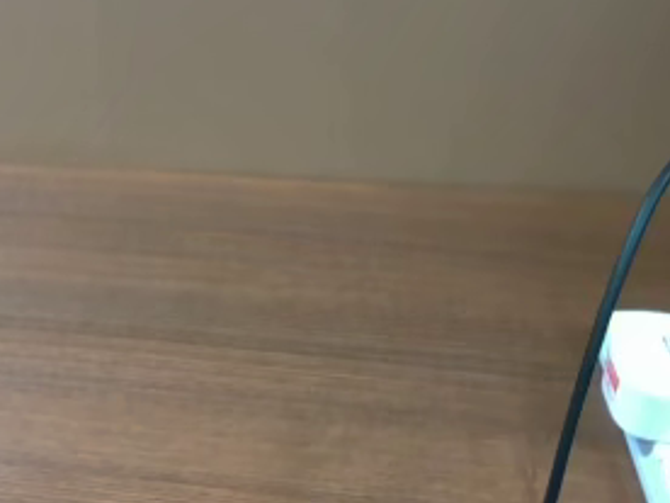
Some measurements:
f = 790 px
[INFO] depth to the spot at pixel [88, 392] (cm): 39.8
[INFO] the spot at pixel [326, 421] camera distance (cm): 38.6
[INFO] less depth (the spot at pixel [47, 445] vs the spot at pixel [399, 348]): spot at pixel [47, 445]
